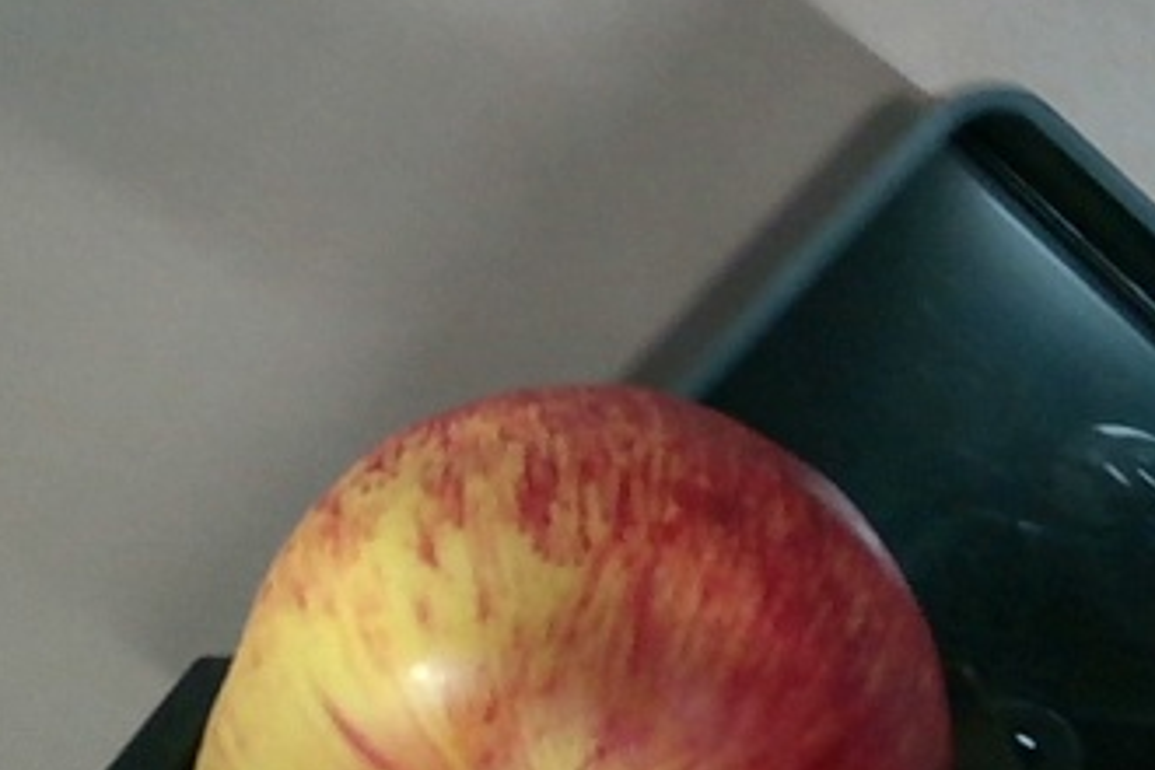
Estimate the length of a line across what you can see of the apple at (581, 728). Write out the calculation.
Actual span ≈ 6.7 cm
Opposite edges: (208, 728), (950, 728)
Span in the image = 950 − 208 = 742 px
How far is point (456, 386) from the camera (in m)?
0.35
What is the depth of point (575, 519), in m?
0.12
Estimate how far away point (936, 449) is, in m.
0.35
